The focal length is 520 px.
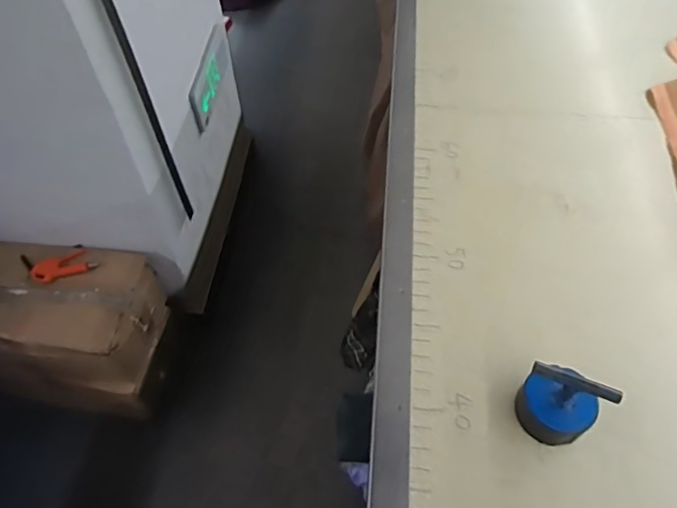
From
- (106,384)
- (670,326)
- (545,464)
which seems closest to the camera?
(545,464)

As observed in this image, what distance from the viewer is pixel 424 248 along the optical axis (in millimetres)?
837

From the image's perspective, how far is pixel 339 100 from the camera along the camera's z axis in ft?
6.263

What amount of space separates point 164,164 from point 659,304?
105.5 centimetres

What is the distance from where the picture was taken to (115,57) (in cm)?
100.0

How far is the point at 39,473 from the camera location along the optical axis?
1.368 m

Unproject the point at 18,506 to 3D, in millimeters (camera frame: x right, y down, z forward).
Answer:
(-818, 647, 1329)

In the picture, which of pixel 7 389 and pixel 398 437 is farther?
pixel 7 389

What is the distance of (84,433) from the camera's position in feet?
4.620

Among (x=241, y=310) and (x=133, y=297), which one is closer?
(x=133, y=297)

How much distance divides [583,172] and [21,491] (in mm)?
1533

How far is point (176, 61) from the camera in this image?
134.0cm

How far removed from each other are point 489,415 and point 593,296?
268mm

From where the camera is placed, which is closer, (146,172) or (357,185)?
(146,172)

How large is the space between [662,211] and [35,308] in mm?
1349

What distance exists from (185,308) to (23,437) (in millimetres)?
525

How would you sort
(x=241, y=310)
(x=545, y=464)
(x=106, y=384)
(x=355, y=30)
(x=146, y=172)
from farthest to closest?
(x=355, y=30), (x=241, y=310), (x=106, y=384), (x=146, y=172), (x=545, y=464)

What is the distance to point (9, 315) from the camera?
4.068 feet

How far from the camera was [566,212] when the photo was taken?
2.973 ft

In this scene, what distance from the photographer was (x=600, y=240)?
86.7 cm

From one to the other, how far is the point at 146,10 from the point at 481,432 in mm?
1167

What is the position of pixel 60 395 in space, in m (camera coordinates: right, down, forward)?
(-0.732, 0.372, 1.366)

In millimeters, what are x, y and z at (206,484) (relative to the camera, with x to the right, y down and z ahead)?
(-351, 612, 1375)
